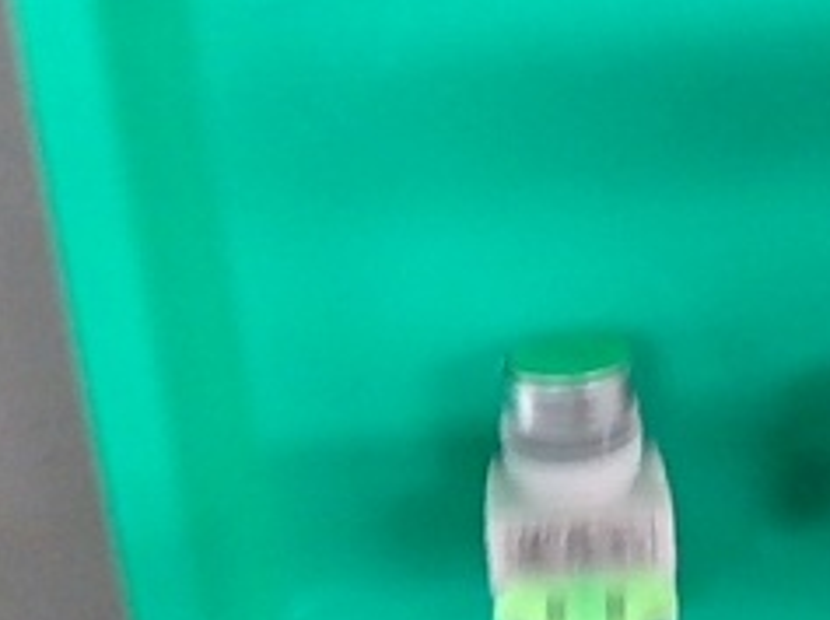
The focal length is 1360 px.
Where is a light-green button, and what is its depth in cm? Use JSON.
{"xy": [576, 523], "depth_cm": 26.4}
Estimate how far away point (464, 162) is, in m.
0.27
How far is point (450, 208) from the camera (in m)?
0.27
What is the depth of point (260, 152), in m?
0.27
